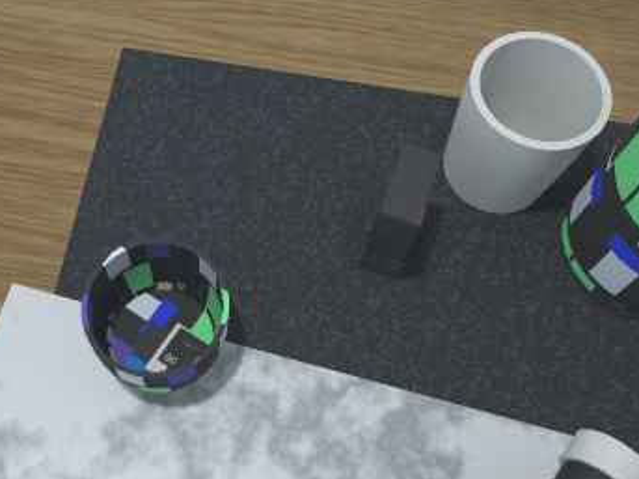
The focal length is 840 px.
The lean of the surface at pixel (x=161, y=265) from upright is 6°.
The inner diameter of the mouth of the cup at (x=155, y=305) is 5 cm.
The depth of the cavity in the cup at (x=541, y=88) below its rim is 6 cm.
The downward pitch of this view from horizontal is 65°.
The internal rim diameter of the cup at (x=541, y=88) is 5 cm.
